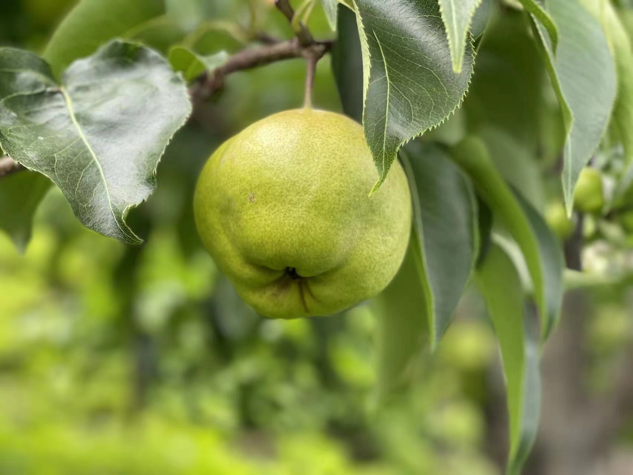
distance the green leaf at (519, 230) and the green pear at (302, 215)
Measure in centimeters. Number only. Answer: 9.9
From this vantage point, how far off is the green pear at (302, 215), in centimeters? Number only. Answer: 31.0
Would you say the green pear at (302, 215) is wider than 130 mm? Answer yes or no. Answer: no
